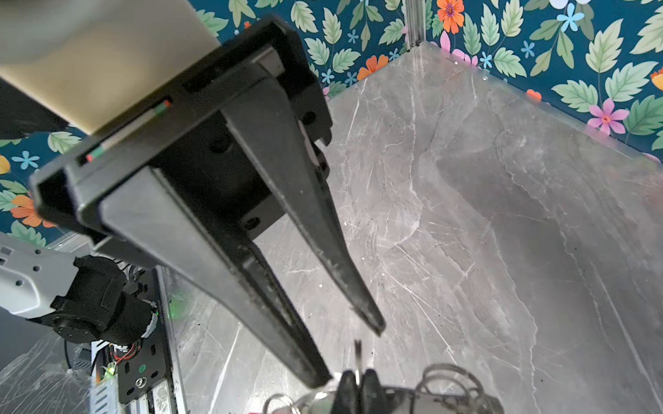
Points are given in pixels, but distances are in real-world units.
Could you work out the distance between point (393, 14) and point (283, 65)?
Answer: 0.747 meters
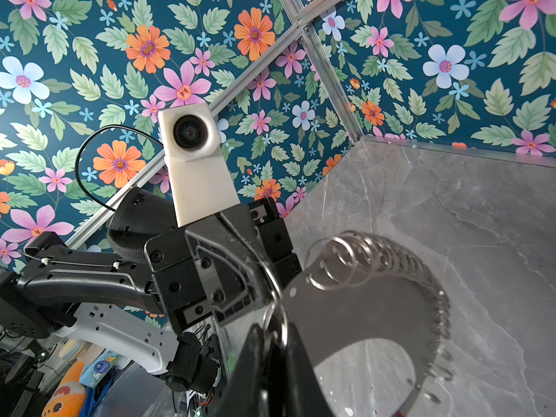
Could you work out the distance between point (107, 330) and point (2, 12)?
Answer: 0.640 meters
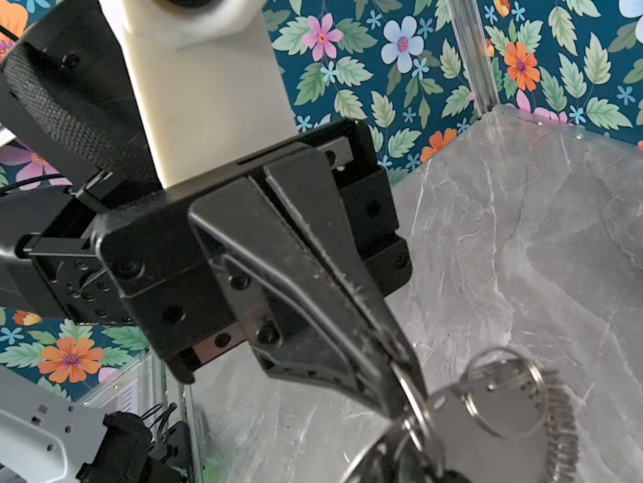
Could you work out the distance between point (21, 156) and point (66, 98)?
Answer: 0.544 meters
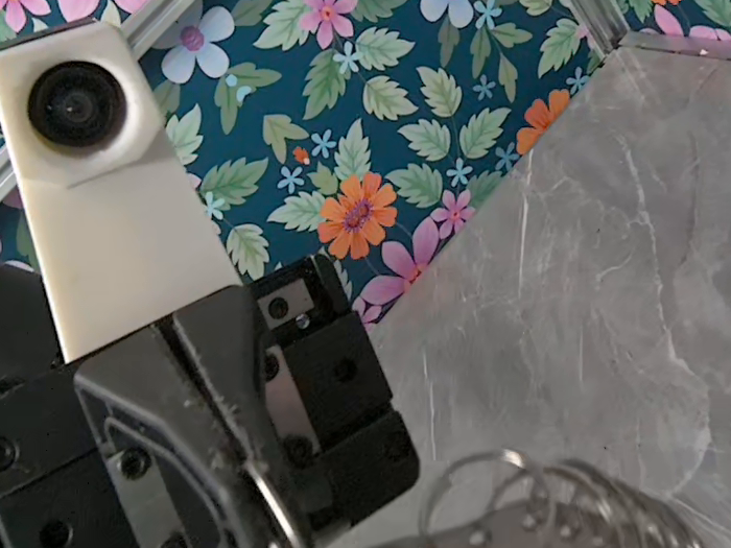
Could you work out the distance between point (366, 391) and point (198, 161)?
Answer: 0.594 meters
